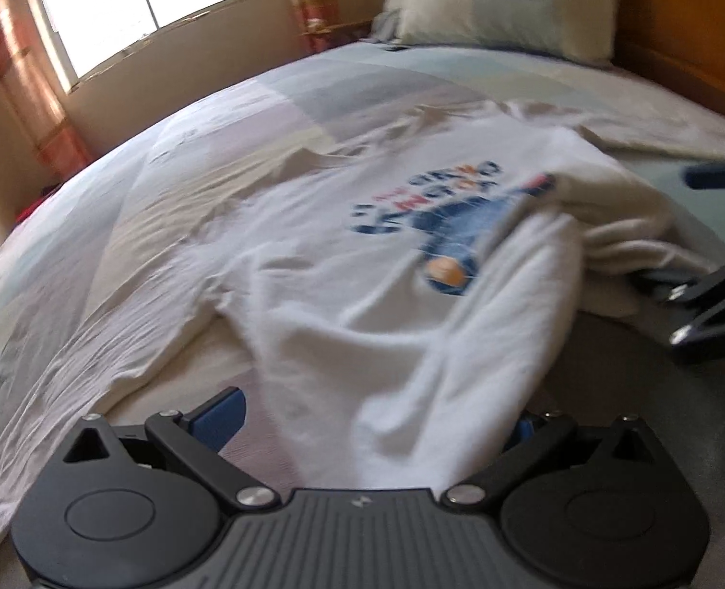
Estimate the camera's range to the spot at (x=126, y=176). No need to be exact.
~64 centimeters
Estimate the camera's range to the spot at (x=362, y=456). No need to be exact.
~17 centimeters
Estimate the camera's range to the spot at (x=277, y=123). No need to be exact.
~55 centimeters
